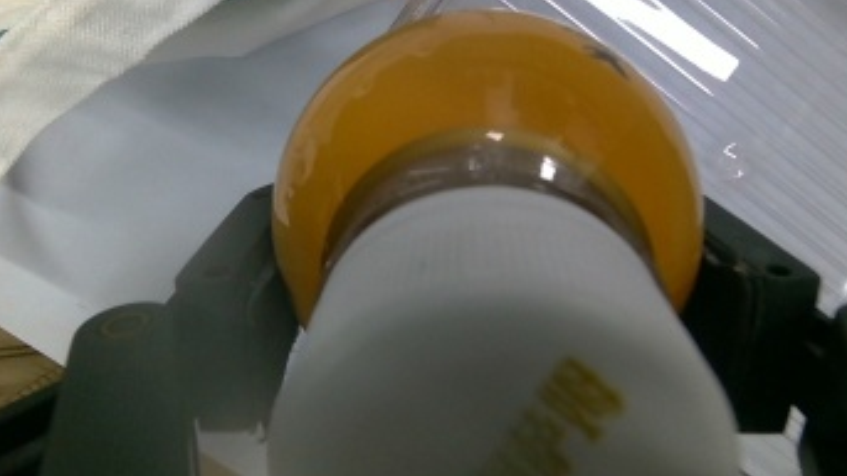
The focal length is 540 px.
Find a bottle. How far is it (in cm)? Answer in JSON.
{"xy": [564, 373], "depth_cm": 5.0}
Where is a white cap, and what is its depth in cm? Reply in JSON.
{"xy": [497, 361], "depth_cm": 5.0}
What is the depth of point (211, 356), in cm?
7.3
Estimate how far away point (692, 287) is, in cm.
8.6
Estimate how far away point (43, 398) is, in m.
0.065
